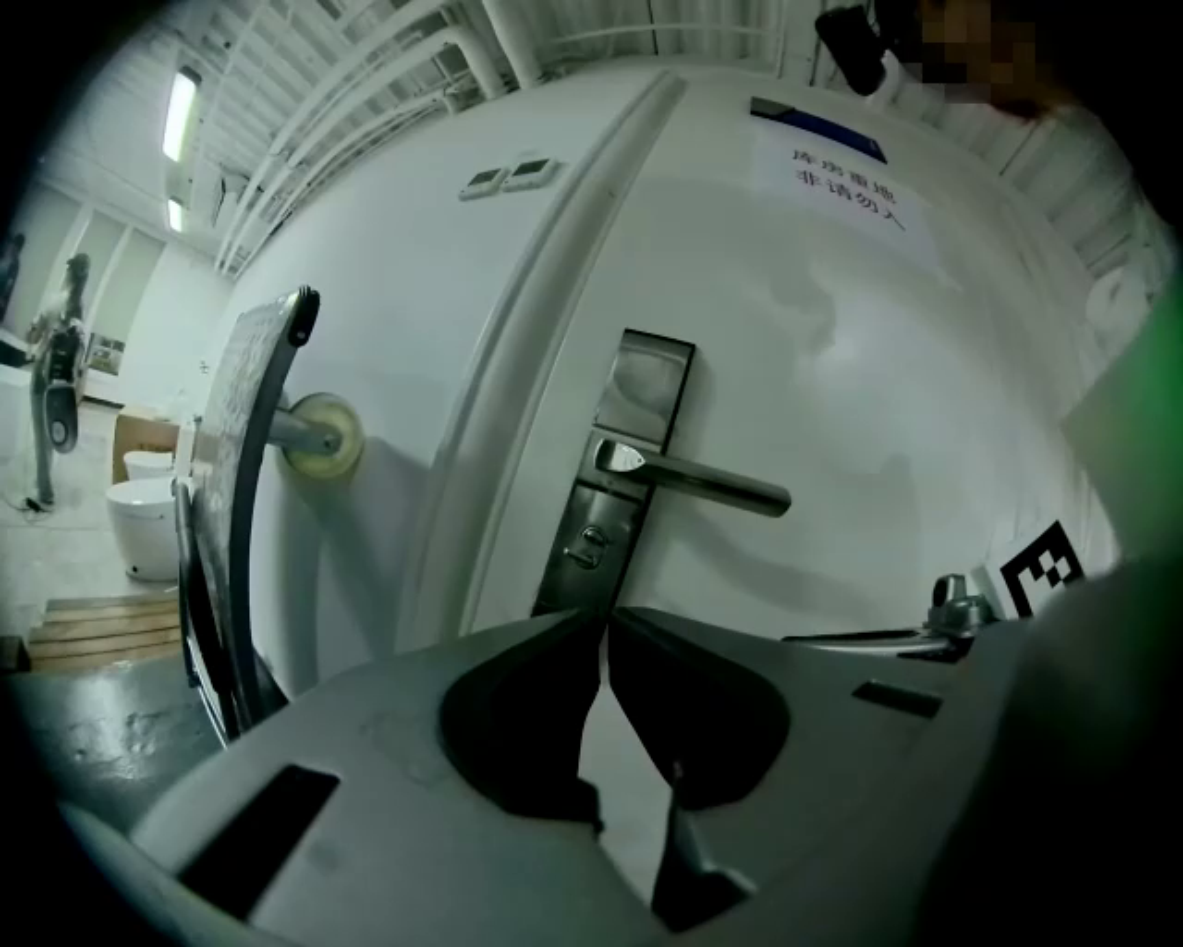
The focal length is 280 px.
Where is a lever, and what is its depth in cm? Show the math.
Pixel: (618, 459)
Edges: (595, 452), (788, 504)
Size in pixels = sqrt((788 - 595)^2 + (504 - 452)^2) = 200 px
Real size: about 12.8 cm
Depth = focal length * real size / size in pixels = 280 * 12.8 / 200 = 17.9 cm
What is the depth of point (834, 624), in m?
0.191
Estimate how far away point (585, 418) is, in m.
0.251
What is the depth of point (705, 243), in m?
0.246
